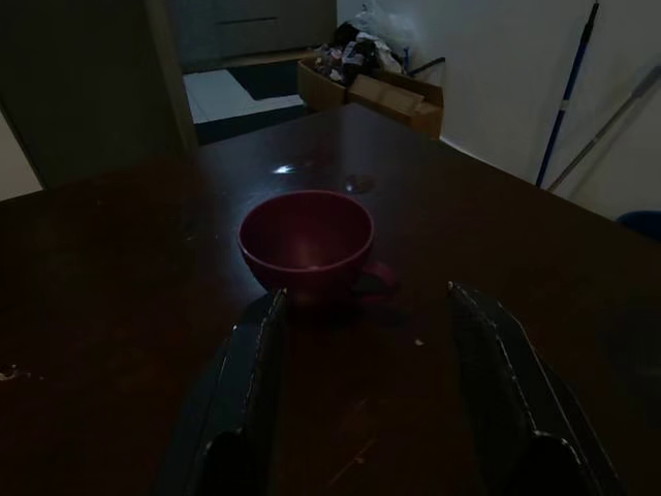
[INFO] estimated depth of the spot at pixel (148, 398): 0.281 m
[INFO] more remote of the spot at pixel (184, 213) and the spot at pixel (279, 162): The spot at pixel (279, 162)
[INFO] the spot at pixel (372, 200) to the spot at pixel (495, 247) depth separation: 0.071 m
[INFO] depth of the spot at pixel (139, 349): 0.313 m
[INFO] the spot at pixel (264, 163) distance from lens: 0.538 m
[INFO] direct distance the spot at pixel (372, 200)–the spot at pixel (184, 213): 0.202 m
